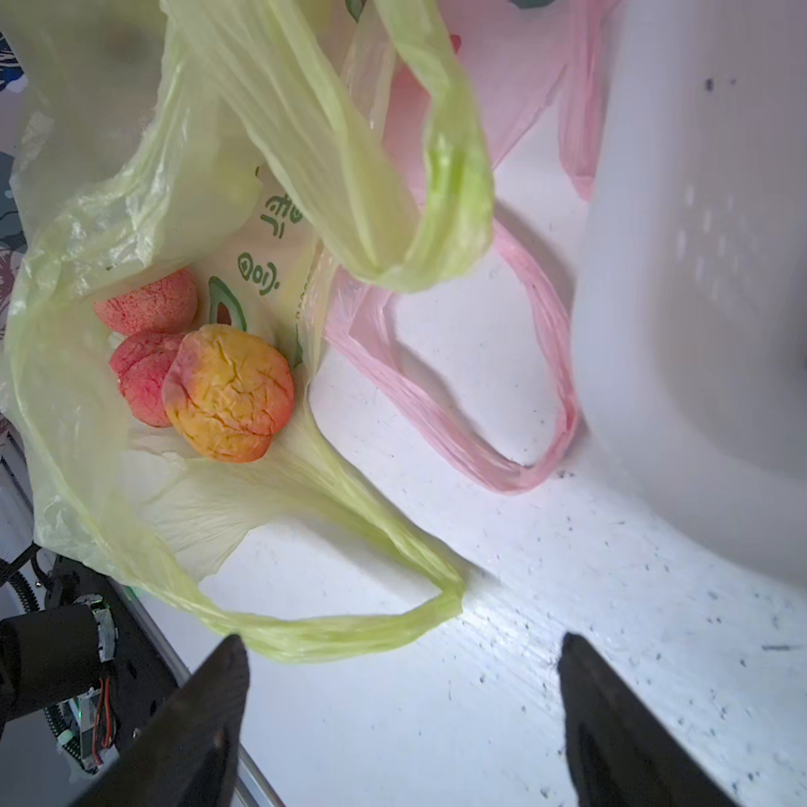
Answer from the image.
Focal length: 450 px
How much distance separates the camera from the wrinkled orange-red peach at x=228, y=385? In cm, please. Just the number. 23.5
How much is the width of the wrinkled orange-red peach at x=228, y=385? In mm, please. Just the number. 67
